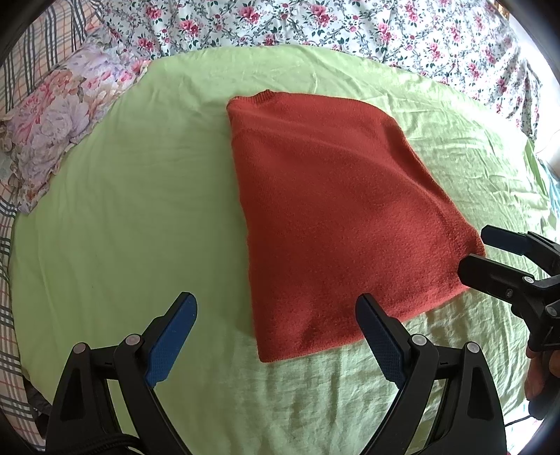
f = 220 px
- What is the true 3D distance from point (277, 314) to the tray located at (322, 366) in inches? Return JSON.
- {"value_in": null}
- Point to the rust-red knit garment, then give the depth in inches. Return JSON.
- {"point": [333, 217], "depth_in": 6.3}
